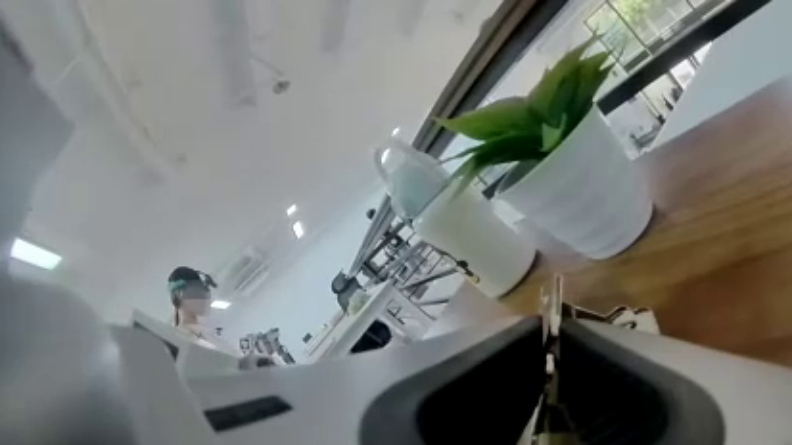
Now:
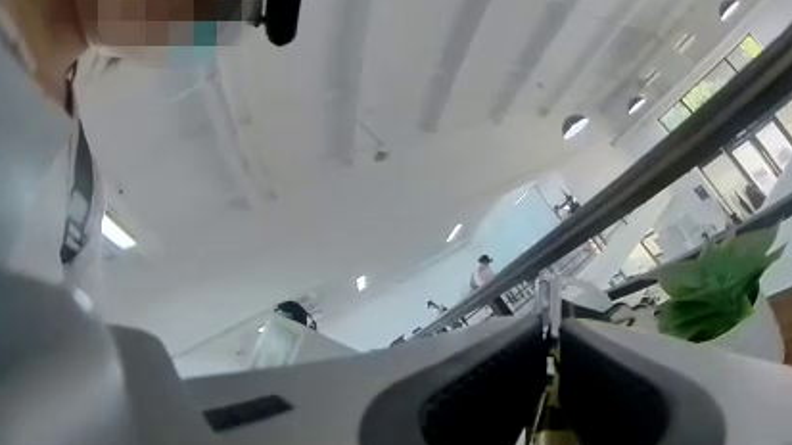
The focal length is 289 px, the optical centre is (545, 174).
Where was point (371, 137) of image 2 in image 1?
[268, 68]
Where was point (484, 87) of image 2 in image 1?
out of view
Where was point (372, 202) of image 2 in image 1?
[286, 140]
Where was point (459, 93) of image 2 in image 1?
[361, 3]
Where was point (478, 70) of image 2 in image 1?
out of view
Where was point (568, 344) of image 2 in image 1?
on the gripper
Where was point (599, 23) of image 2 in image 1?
out of view
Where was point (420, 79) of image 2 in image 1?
out of view
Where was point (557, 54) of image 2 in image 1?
out of view
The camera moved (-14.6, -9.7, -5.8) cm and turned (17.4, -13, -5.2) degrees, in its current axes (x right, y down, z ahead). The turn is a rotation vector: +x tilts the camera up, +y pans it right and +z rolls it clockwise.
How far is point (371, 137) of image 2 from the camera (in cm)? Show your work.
Match in image 1: (268, 68)
Lens distortion: too large to triangulate
Depth by eye ≈ 387.0 cm
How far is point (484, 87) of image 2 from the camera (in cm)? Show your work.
Match in image 1: out of view, so can't triangulate
Depth by eye ≈ 466.7 cm
